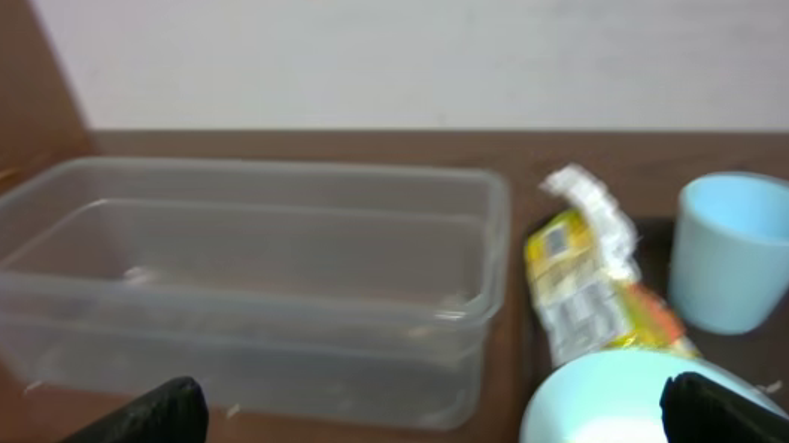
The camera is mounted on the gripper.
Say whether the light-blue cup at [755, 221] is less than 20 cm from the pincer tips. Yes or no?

No.

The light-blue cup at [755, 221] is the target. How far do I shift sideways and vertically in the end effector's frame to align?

20.7 cm right, 6.1 cm down.

